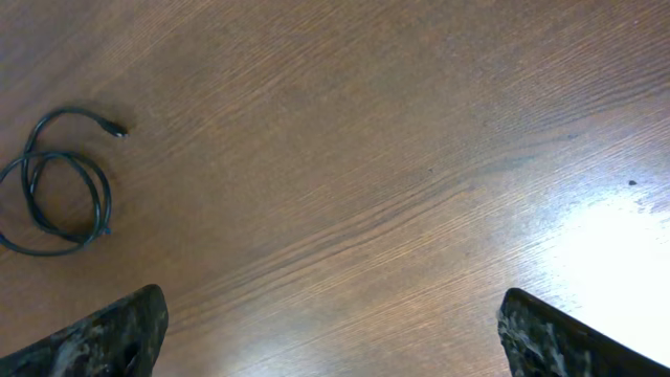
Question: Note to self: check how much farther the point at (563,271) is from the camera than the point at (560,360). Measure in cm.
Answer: About 24.4 centimetres

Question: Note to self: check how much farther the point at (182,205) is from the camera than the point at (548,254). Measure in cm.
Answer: About 5.0 centimetres

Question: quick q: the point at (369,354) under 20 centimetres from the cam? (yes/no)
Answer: No

